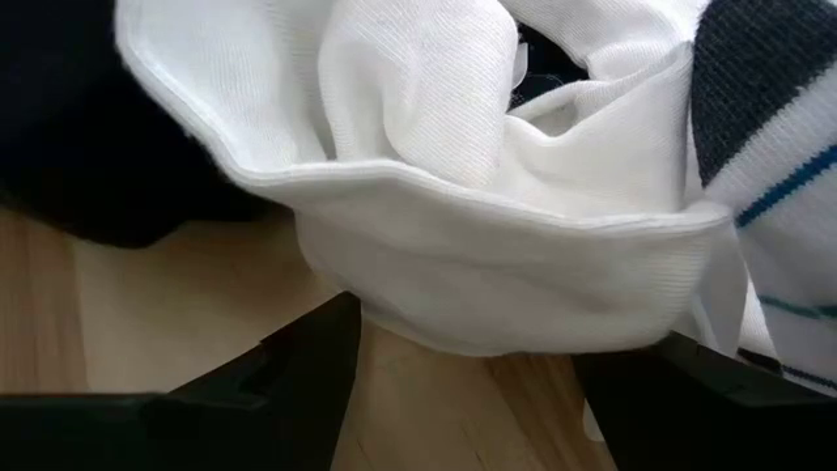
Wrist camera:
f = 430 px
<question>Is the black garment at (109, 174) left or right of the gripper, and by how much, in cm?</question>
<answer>Left by 7.6 cm.</answer>
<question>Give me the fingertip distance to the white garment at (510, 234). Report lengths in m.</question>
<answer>About 0.050 m.</answer>
